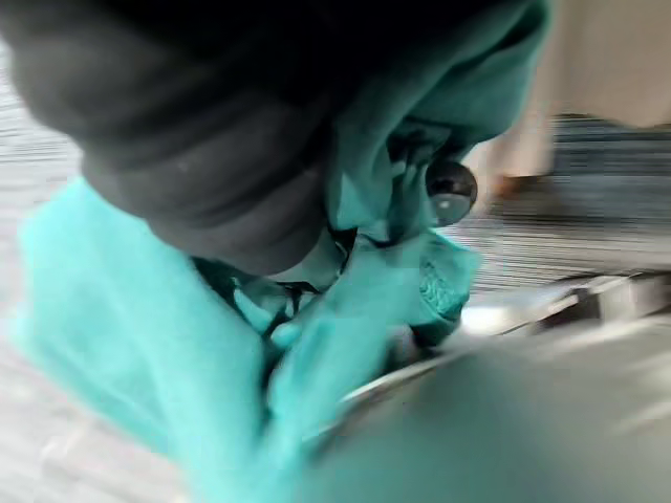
What's the depth to the surface at x=308, y=184 in metres? A rough figure will do. -> 0.07
Estimate depth: the surface at x=600, y=397. In metres, please. A rough figure will do. -> 0.15
Which is farther away in this picture, the surface at x=349, y=265 or the surface at x=650, y=432? -> surface at x=650, y=432
